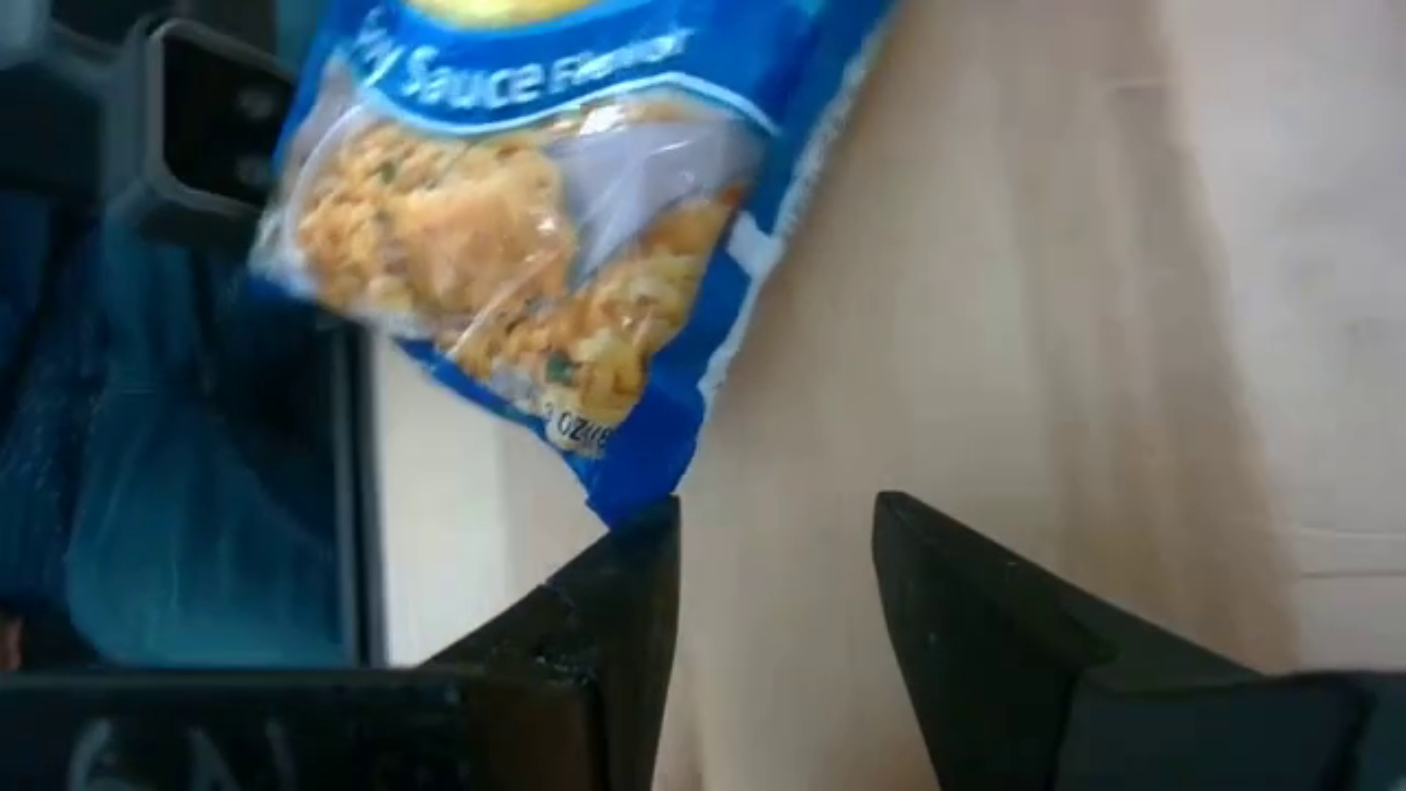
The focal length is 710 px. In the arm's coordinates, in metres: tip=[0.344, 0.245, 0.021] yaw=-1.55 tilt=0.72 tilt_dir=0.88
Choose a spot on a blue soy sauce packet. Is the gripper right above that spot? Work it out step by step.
Blue soy sauce packet: at (554, 152)
Where the gripper would land: (826, 512)
Error right in the image ~ -0.026 m
Error up in the image ~ 0.056 m
Image right, in the arm's axes = (cos(yaw), sin(yaw)) = (cos(-1.55), sin(-1.55)) = (0.021, -1.000)
Image up, in the arm's axes = (-sin(yaw), cos(yaw)) = (1.000, 0.021)
Move = error right * image right + error up * image up = -0.026 * (0.021, -1.000) + 0.056 * (1.000, 0.021) = (0.055, 0.027) m
Goal = tip + move = (0.344, 0.245) + (0.055, 0.027) = (0.399, 0.272) m
Length of the move = sqrt(0.055**2 + 0.027**2) = 0.061 m
Lined up (within 0.02 m)? 0.061 >= 0.02, so no
